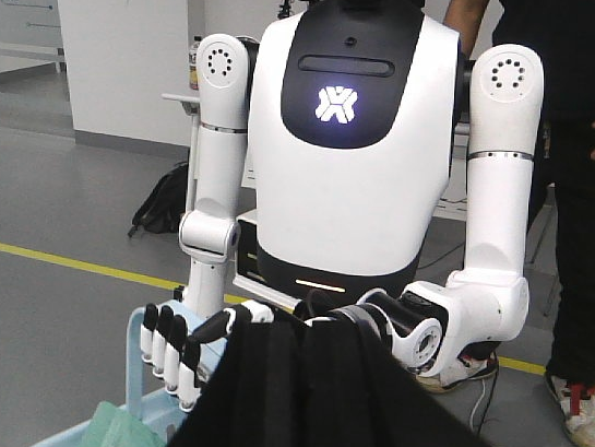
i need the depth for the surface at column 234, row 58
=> 2.7 ft
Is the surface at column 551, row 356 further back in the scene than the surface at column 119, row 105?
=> no
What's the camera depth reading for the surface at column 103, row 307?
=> 7.2 ft
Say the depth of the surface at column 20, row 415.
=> 5.4 ft
